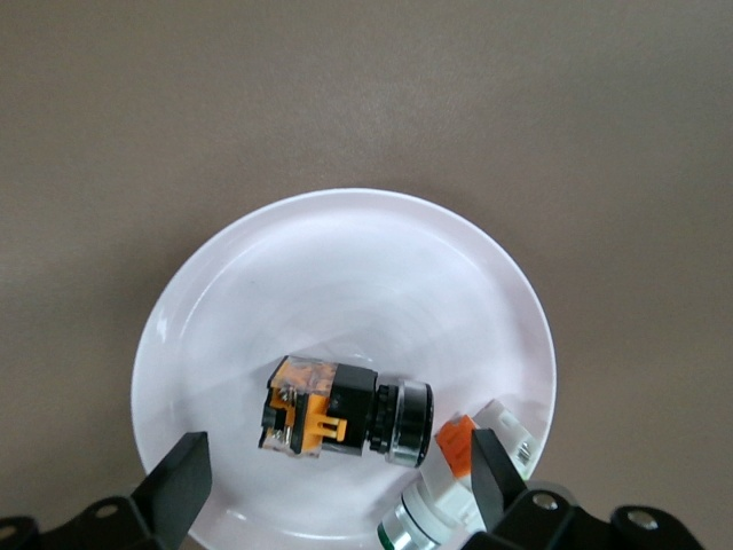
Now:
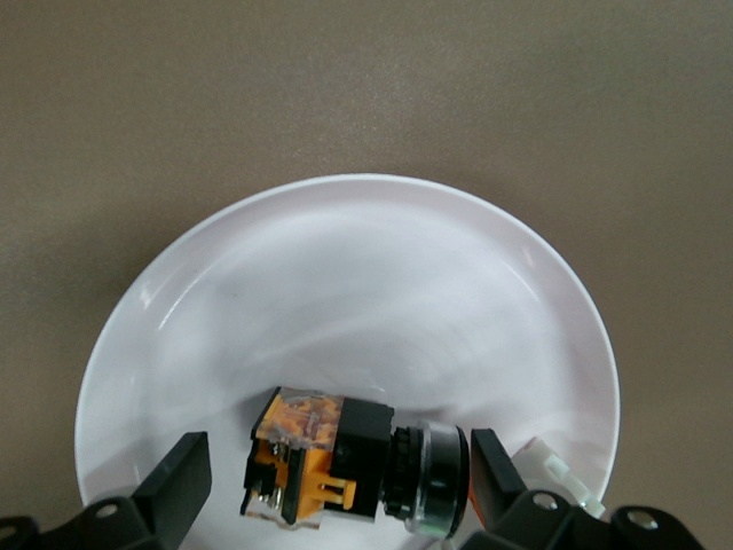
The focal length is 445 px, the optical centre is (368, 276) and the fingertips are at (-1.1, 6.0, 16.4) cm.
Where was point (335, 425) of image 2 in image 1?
[331, 380]
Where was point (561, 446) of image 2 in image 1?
[513, 405]
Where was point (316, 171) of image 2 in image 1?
[316, 185]
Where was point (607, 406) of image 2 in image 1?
[547, 371]
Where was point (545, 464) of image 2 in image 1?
[499, 418]
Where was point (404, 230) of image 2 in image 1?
[386, 232]
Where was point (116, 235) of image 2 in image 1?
[160, 236]
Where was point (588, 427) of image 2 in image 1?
[533, 391]
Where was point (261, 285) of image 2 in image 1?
[273, 275]
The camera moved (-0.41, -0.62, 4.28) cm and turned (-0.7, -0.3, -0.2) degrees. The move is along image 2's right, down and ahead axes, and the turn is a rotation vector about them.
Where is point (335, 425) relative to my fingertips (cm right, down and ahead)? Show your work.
In image 1: (331, 380)
Lens distortion: small
Without the rotation = (331, 380) rotated by (0.7, 0.3, 0.2) degrees = (333, 374)
Disparity in y = 374 - 425 = -51 px
Pixels from centre = 374 - 276 = 98 px
Depth = (focal length * move down - pixels from centre * move ahead) / disparity = (445 * (-0.62) - 98 * 4.28) / (-51) = (-275.9 - 419.44) / (-51) = -695.34 / (-51) = 13.6 cm
Right of the camera = (x - centre x) * depth / focal length = (335 - 368) * 13.6 / 445 = -1.0 cm
Down from the camera = (y - centre y) * depth / focal length = (425 - 276) * 13.6 / 445 = 4.6 cm
Offset = (right, down, depth) - fingertips = (-1.0, 4.6, 13.6) - (-1.1, 6.0, 16.4) = (0.1, -1.4, -2.8) cm
Would the fingertips close on that exact spot? maybe
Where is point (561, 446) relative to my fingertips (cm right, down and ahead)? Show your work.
In image 1: (513, 405)
Lens distortion: small
Without the rotation = (513, 405) rotated by (0.7, 0.3, 0.2) degrees = (515, 400)
Disparity in x = 515 - 561 = -46 px
Pixels from centre = 515 - 368 = 147 px
Depth = (focal length * move right - pixels from centre * move ahead) / disparity = (445 * (-0.41) - 147 * 4.28) / (-46) = (-182.45 - 629.16) / (-46) = -811.61 / (-46) = 17.6 cm
Right of the camera = (x - centre x) * depth / focal length = (561 - 368) * 17.6 / 445 = 7.6 cm
Down from the camera = (y - centre y) * depth / focal length = (446 - 276) * 17.6 / 445 = 6.7 cm
Offset = (right, down, depth) - fingertips = (7.6, 6.7, 17.6) - (-1.1, 6.0, 16.4) = (8.7, 0.7, 1.2) cm
Would the fingertips close on that exact spot? no
